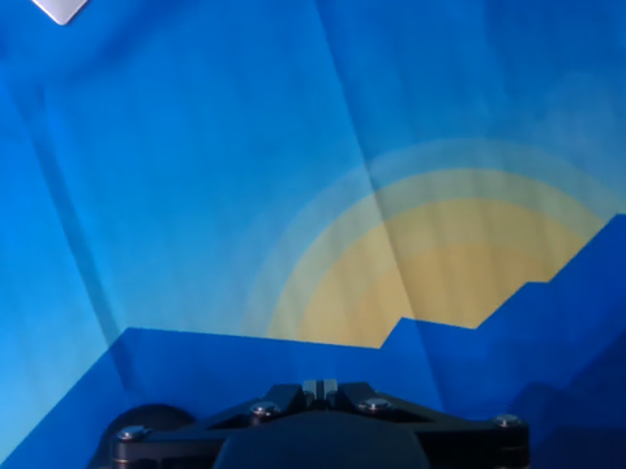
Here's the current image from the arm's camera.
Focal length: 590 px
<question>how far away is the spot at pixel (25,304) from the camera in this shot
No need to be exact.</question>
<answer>Looks like 0.43 m.</answer>
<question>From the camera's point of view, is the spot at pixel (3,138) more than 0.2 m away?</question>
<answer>yep</answer>
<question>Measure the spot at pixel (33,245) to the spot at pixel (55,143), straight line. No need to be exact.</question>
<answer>Around 0.07 m.</answer>
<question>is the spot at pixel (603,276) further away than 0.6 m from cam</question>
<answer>nope</answer>
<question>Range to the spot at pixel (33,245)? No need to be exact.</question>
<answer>Around 0.43 m.</answer>
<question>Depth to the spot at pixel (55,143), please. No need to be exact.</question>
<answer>About 0.42 m.</answer>
